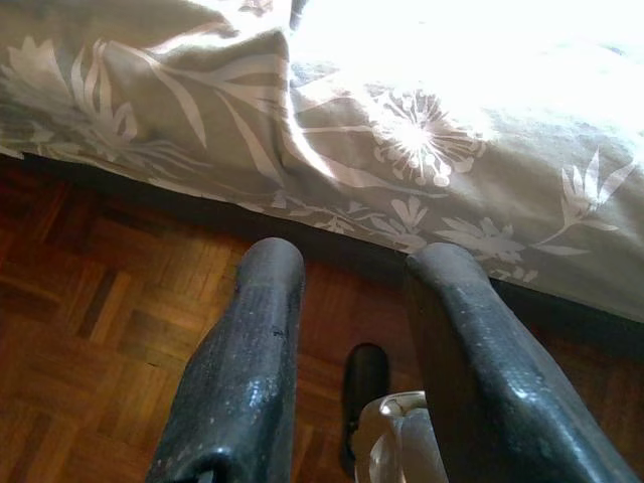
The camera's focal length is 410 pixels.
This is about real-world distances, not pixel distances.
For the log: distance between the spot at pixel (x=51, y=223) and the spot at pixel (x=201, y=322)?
0.349 meters
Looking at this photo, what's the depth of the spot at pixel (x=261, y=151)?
0.314 meters
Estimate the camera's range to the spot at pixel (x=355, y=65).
0.285 meters
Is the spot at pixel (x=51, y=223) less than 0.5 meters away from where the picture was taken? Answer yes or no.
No
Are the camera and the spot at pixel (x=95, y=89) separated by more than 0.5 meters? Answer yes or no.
No
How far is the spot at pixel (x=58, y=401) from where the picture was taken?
0.682 meters
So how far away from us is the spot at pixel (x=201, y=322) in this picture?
0.691 meters
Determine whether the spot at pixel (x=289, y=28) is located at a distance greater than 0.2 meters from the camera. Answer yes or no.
Yes
